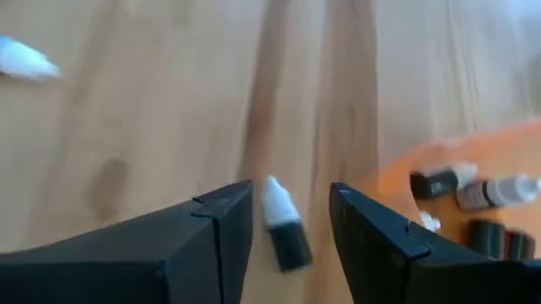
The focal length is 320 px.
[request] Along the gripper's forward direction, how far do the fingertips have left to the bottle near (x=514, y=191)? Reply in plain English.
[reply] For the fingertips to be even with the bottle near (x=514, y=191), the arm must advance 58 millimetres.
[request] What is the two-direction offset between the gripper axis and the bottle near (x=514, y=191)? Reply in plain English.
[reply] To line the gripper up with the bottle near (x=514, y=191) in its own frame, it should move 128 millimetres right and 33 millimetres down.
